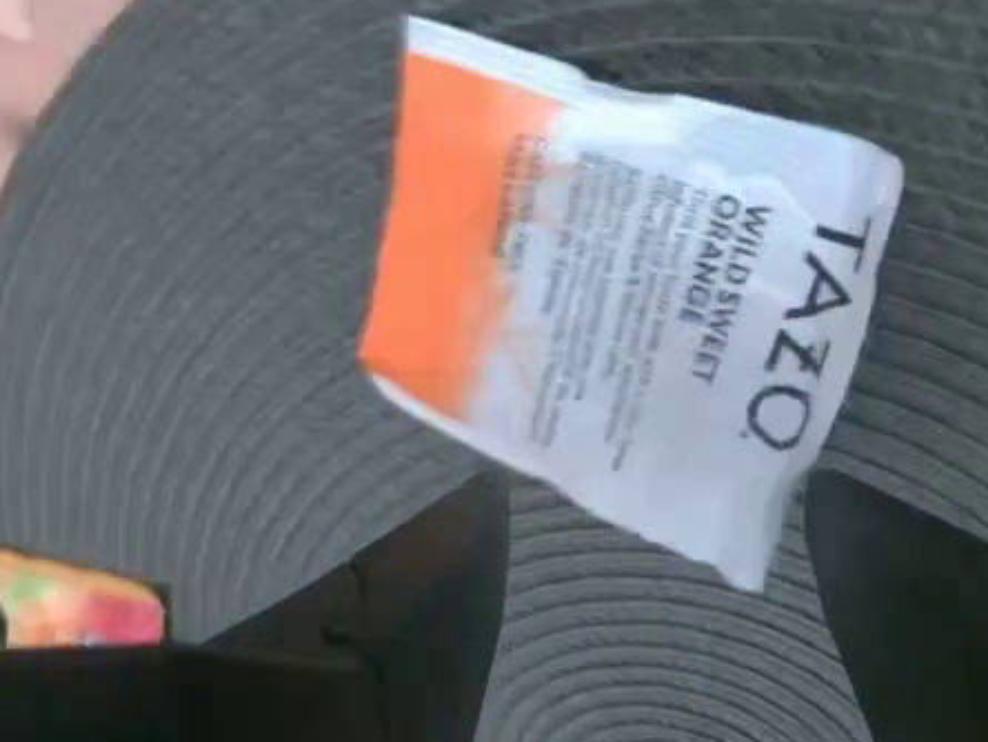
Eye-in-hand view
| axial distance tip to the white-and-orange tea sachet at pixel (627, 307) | 0.005 metres |
